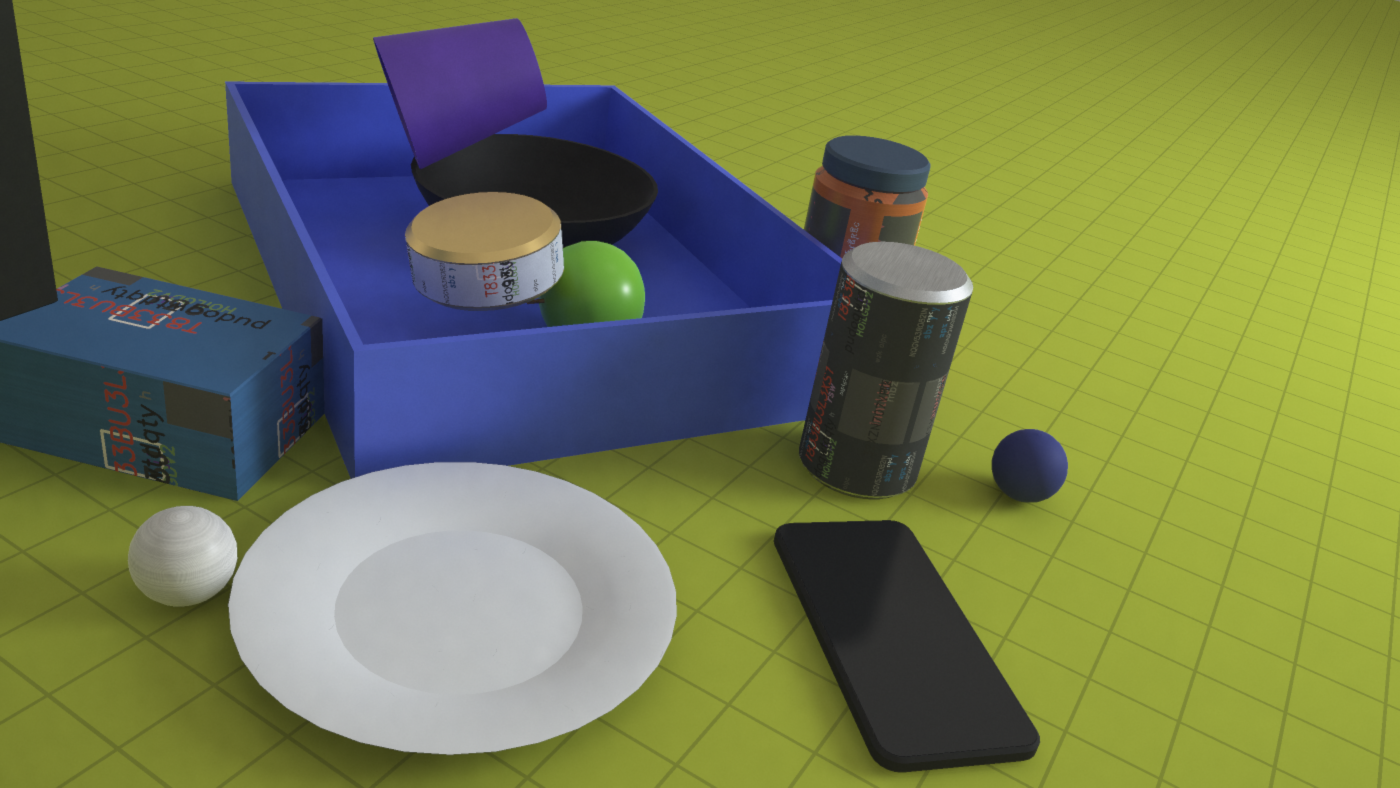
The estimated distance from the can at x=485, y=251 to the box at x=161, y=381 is 17.2 cm.
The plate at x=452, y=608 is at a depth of 47.1 cm.
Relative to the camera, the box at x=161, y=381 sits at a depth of 49.1 cm.
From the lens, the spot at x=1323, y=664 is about 53.1 cm away.
